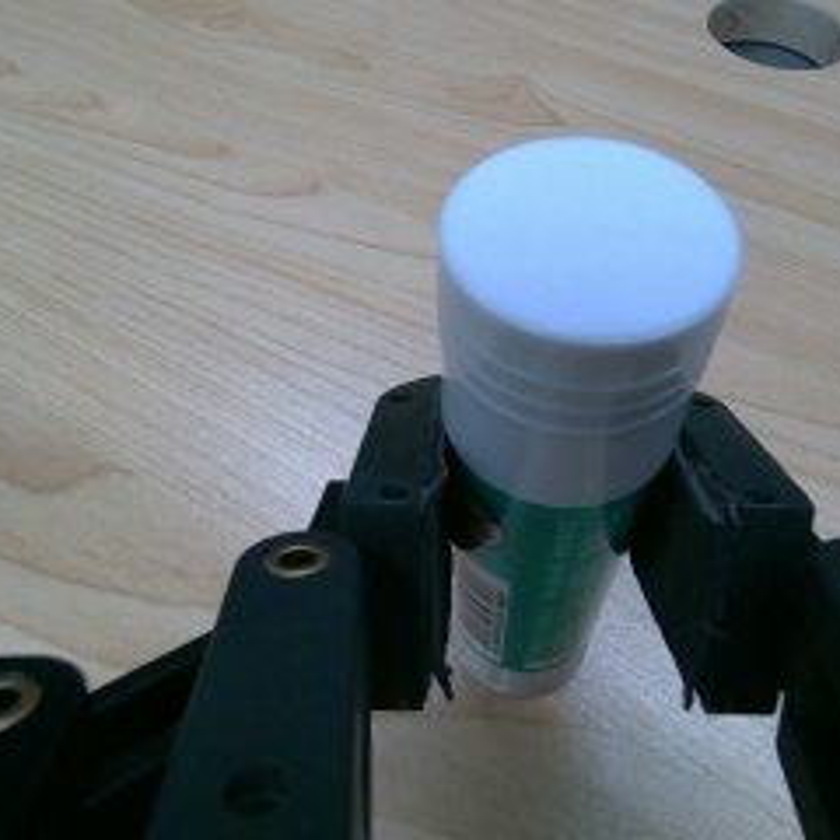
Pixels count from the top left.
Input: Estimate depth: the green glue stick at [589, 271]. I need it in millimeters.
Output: 64 millimeters.
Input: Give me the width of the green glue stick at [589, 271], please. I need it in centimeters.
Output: 2.4 centimeters.
